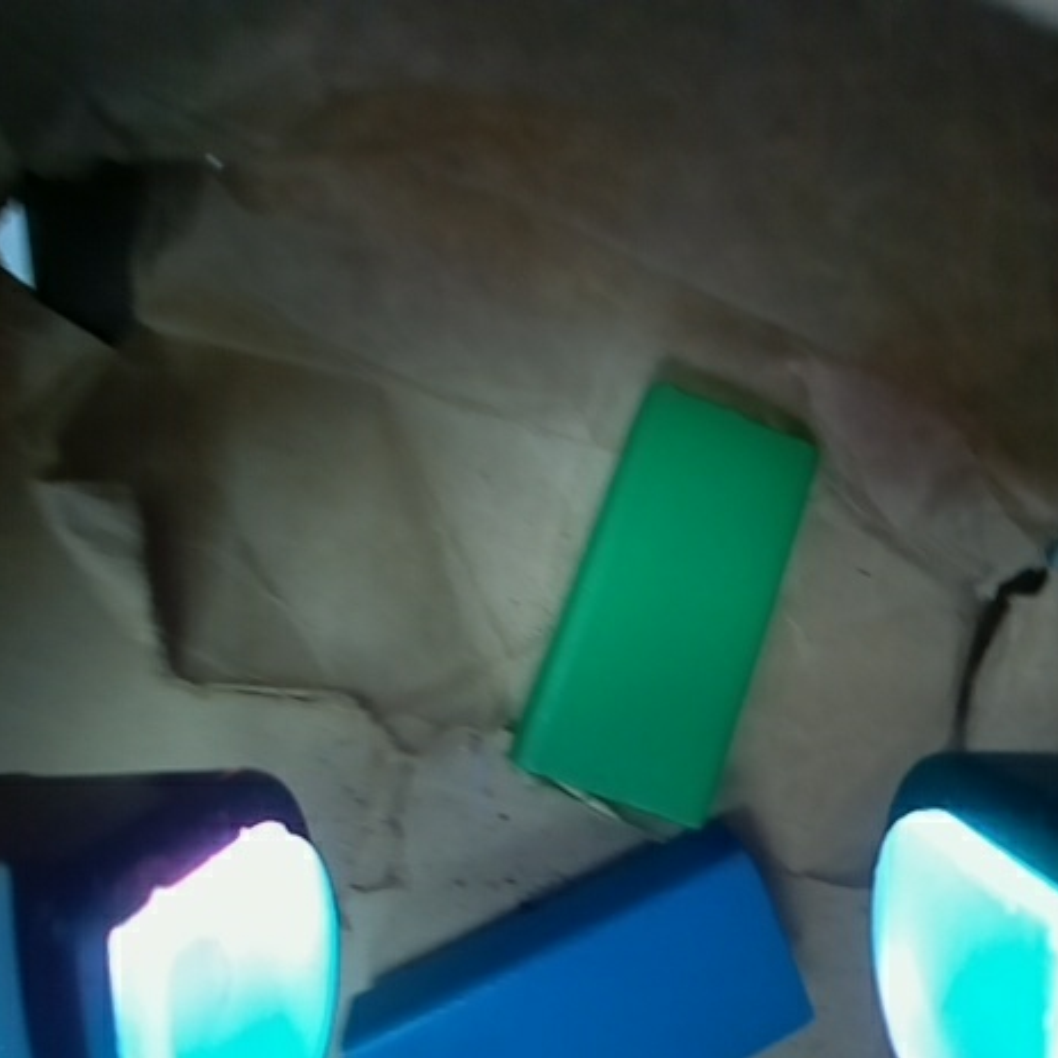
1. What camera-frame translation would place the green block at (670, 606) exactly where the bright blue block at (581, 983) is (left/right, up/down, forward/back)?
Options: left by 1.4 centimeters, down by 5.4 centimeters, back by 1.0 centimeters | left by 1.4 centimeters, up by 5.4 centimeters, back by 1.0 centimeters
left by 1.4 centimeters, down by 5.4 centimeters, back by 1.0 centimeters
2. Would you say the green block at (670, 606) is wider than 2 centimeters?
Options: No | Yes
Yes
